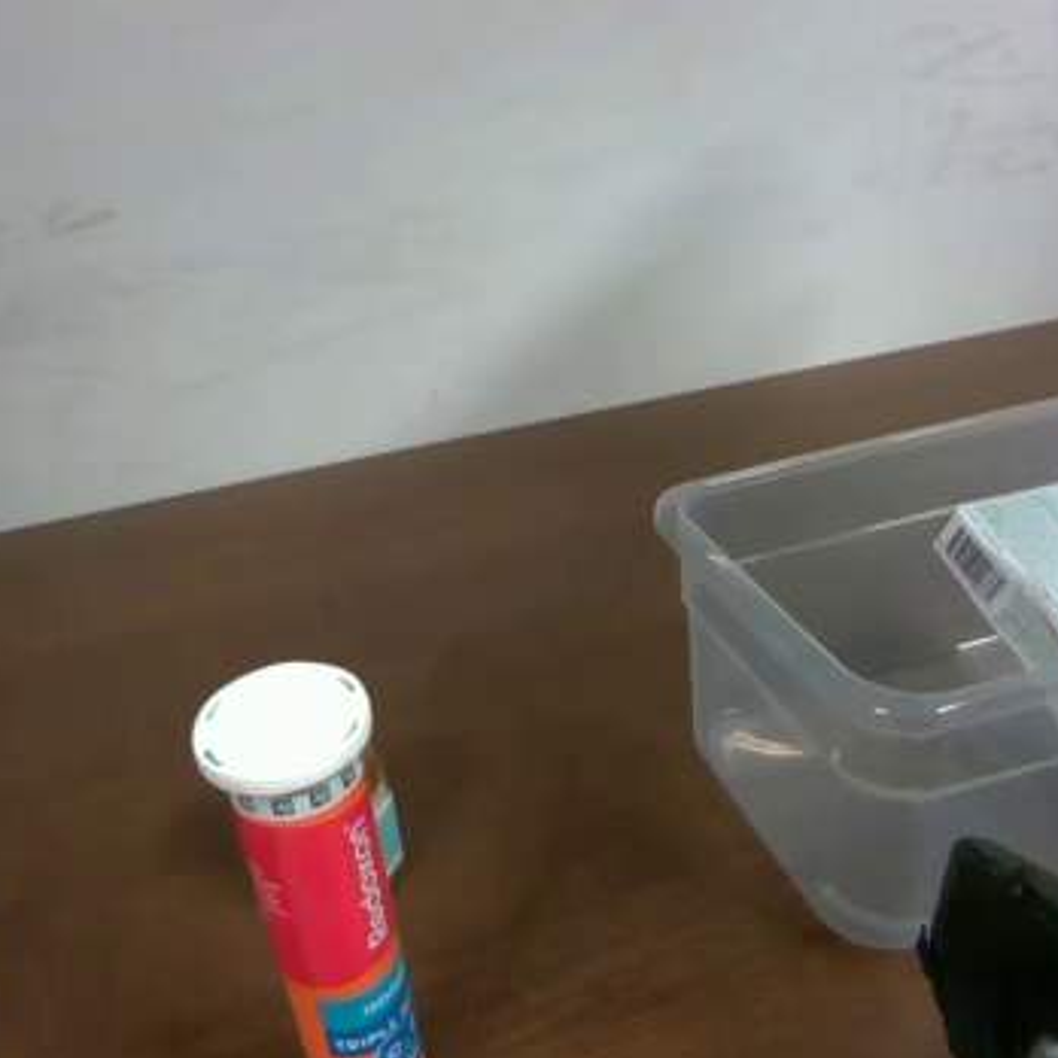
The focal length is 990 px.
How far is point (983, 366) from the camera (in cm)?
66.0
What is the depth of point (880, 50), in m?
0.61
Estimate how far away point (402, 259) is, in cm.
59.0
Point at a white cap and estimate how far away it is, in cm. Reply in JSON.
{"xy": [284, 728], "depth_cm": 18.2}
